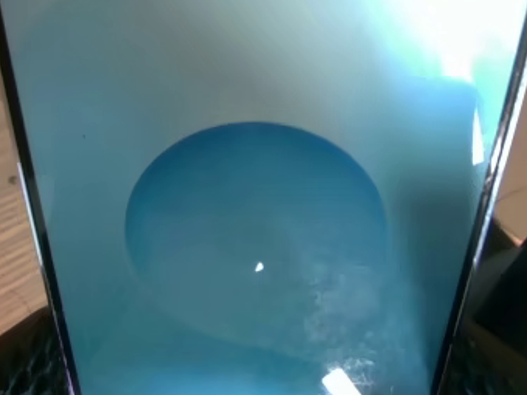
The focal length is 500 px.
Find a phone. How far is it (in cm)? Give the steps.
Position in the image: (264, 64)
Edge pixels: (20, 173), (499, 173)
Size in pixels = 499 - 20 = 479 px
Actual size ≈ 6.7 cm
Distance = focal length * actual size / size in pixels = 500 * 6.7 / 479 = 7.0 cm
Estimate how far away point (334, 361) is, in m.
0.084
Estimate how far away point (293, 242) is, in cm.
7.5
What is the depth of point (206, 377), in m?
0.086
